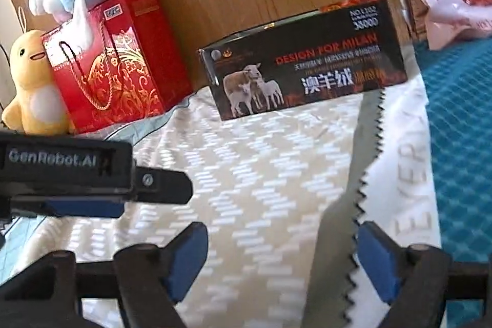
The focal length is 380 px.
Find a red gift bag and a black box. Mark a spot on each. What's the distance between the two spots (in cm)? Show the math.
Red gift bag: at (112, 81), depth ≈ 55.3 cm
Black box: at (340, 49), depth ≈ 34.8 cm
Offset across the image ≈ 32.0 cm
Depth offset = 55.3 - 34.8 = 20.5 cm
Distance = √(offset across the image² + depth offset²) = √(32.0² + 20.5²) = 38.0 cm
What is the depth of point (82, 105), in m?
0.588
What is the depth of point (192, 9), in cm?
58.2
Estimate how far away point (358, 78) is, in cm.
35.5
